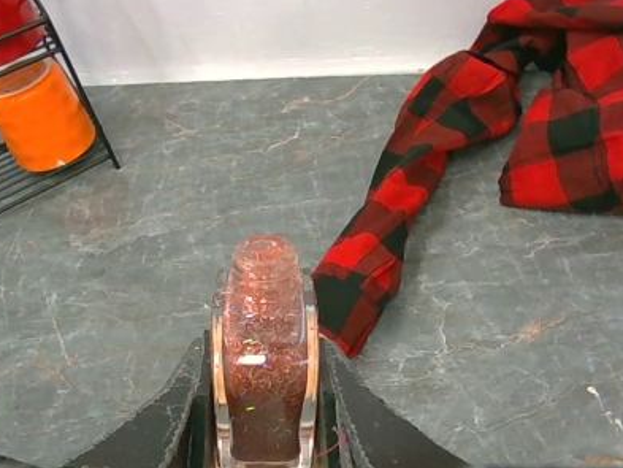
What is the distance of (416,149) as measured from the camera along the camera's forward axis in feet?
1.71

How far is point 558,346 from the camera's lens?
430mm

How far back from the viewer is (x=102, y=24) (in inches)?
29.11

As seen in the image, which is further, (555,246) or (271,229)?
(271,229)

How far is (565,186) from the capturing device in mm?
495

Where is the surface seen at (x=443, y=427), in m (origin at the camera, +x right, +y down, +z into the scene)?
(0.085, 0.125, 0.399)

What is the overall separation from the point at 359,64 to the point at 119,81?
29.6 centimetres

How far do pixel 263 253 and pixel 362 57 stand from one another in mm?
632

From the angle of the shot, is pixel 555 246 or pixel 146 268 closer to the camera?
pixel 555 246

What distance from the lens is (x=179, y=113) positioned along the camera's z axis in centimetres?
69.5

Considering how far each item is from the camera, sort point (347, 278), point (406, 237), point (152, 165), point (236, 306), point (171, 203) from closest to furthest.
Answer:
point (236, 306), point (347, 278), point (406, 237), point (171, 203), point (152, 165)

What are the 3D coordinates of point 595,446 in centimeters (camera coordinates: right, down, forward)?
(17.3, 13.0, 37.9)

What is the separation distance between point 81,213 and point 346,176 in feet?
0.85

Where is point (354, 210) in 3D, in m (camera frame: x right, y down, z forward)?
(0.037, -0.020, 0.549)

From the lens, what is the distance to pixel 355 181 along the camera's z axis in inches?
22.62

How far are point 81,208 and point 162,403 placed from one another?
53.9 centimetres

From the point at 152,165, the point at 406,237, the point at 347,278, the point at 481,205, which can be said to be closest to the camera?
the point at 347,278

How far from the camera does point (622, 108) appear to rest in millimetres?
489

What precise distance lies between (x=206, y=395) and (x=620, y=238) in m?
0.45

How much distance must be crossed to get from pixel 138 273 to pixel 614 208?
1.278 feet

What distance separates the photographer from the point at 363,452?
0.09 m

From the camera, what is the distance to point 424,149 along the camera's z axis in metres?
0.52

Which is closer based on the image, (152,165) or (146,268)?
(146,268)
